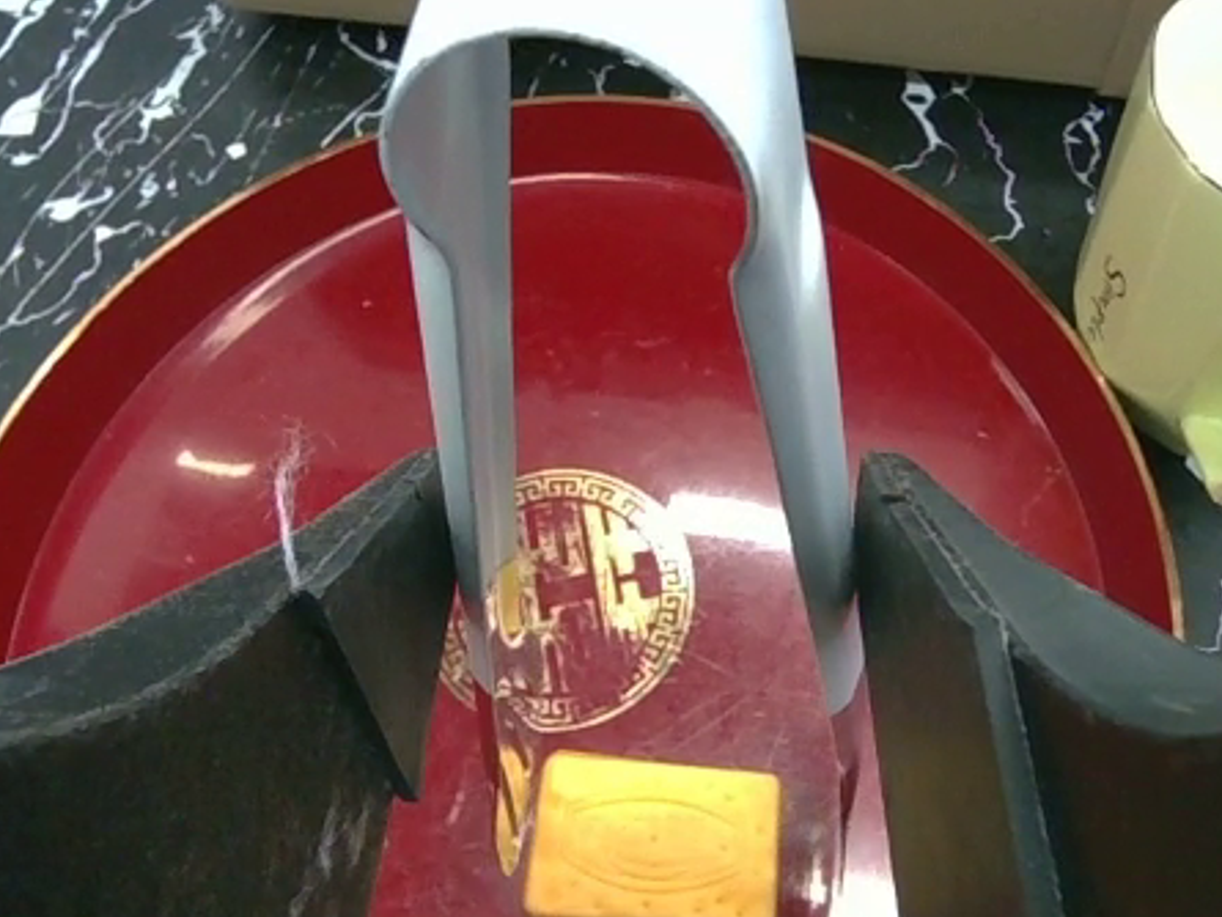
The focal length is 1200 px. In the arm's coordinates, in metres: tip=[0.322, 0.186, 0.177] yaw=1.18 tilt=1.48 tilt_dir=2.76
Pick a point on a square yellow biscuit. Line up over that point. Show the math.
Square yellow biscuit: pixel (649, 827)
Going straight down, the gripper lands at: (650, 479)
Offset right in the image ≈ -0.013 m
Offset up in the image ≈ -0.010 m
Image right, in the arm's axes = (cos(yaw), sin(yaw)) = (cos(1.18), sin(1.18)) = (0.381, 0.925)
Image up, in the arm's axes = (-sin(yaw), cos(yaw)) = (-0.925, 0.381)
Move = offset right × image right + offset up × image up = -0.013 × (0.381, 0.925) + (-0.010) × (-0.925, 0.381) = (0.004, -0.016) m
New position = tip + move = (0.322, 0.186) + (0.004, -0.016) = (0.326, 0.170) m
Length of the move = √(0.004² + (-0.016)²) = 0.016 m
Lined up already (within 0.02 m)? 0.016 < 0.02, so yes
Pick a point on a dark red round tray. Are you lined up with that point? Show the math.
Dark red round tray: pixel (245, 347)
Going straight down, the gripper lands at: (650, 479)
Offset right in the image ≈ -0.135 m
Offset up in the image ≈ 0.126 m
Image right, in the arm's axes = (cos(yaw), sin(yaw)) = (cos(1.18), sin(1.18)) = (0.381, 0.925)
Image up, in the arm's axes = (-sin(yaw), cos(yaw)) = (-0.925, 0.381)
Move = offset right × image right + offset up × image up = -0.135 × (0.381, 0.925) + 0.126 × (-0.925, 0.381) = (-0.168, -0.077) m
New position = tip + move = (0.322, 0.186) + (-0.168, -0.077) = (0.154, 0.109) m
Length of the move = √((-0.168)² + (-0.077)²) = 0.185 m
Lined up (within 0.02 m)? 0.185 ≥ 0.02, so no
